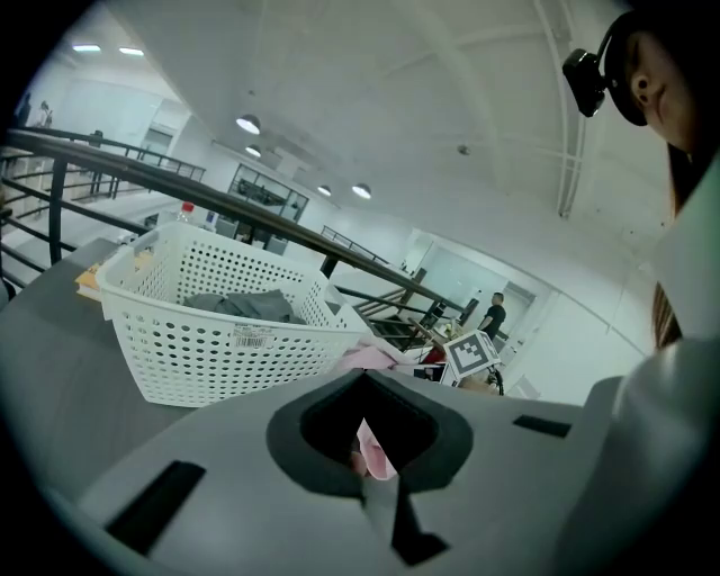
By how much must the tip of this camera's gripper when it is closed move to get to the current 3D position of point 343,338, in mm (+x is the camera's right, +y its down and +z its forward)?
(-36, 24, 140)

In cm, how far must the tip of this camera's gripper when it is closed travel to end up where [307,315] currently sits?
33.3

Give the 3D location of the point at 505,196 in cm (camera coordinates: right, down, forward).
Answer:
(283.3, -179.4, 255.2)

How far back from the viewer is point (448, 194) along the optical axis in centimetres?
337.4

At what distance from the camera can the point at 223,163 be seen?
415.6cm

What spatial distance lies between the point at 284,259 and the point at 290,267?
27mm

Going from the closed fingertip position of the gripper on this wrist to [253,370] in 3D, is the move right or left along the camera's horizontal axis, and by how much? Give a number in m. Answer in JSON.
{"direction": "left", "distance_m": 0.154}

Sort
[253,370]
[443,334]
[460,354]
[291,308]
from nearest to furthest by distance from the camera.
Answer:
[253,370]
[460,354]
[291,308]
[443,334]

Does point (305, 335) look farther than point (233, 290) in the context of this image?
No

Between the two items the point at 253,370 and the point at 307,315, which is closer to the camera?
the point at 253,370

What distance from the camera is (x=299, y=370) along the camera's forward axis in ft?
0.795

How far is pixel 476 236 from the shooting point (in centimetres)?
309.7

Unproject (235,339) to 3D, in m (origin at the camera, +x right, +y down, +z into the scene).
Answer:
(-0.135, 0.056, 0.153)

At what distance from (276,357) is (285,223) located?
0.608m

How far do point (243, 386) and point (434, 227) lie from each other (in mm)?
4372

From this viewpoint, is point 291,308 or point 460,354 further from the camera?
point 291,308

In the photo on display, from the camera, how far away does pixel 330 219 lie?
633.5cm

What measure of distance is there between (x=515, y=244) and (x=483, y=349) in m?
3.656

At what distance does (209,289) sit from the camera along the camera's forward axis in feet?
0.992

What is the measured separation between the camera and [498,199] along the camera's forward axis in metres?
2.651

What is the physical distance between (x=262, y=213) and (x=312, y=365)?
2.015 feet

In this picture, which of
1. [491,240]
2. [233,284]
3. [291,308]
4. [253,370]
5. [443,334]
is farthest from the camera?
[491,240]

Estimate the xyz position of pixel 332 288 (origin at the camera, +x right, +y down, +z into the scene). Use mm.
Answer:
(-69, 4, 384)

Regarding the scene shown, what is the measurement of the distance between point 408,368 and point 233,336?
0.971 feet

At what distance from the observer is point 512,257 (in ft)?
8.490

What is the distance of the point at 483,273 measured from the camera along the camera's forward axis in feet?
14.213

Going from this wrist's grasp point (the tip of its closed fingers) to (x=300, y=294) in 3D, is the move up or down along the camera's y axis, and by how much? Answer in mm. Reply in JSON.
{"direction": "up", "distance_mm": 33}
